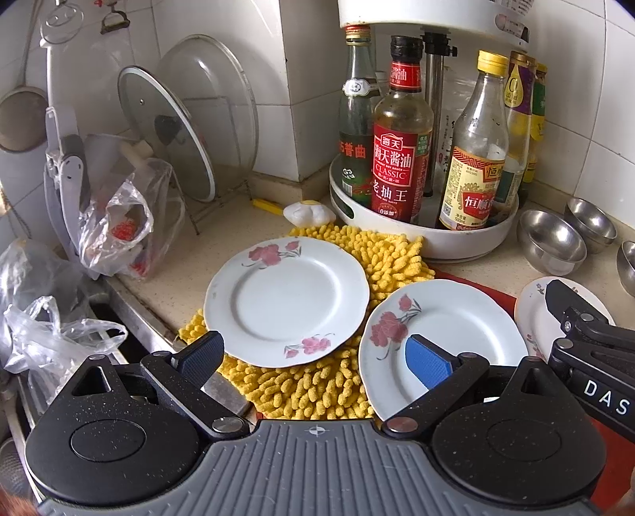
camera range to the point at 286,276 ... 34 cm
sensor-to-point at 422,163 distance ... 29 cm
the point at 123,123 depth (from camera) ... 37 cm
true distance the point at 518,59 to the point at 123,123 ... 56 cm
